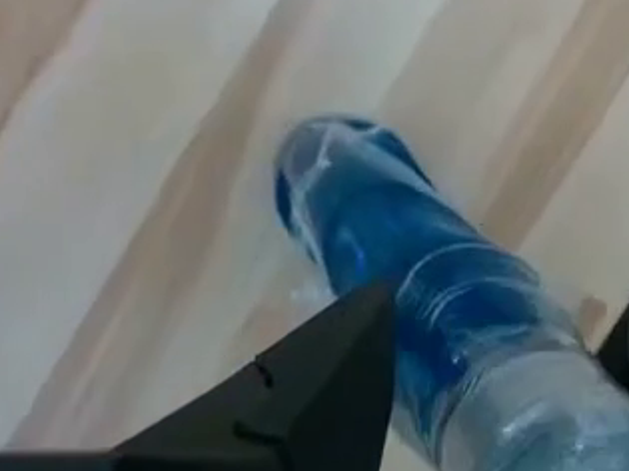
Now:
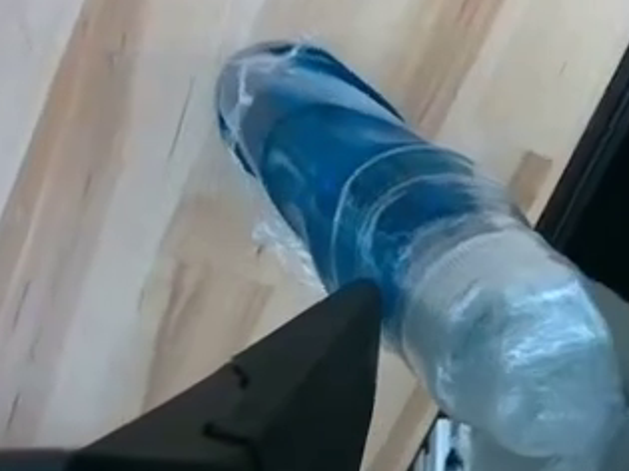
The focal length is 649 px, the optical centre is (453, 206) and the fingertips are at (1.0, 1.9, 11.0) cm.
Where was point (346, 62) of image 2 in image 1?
[416, 156]
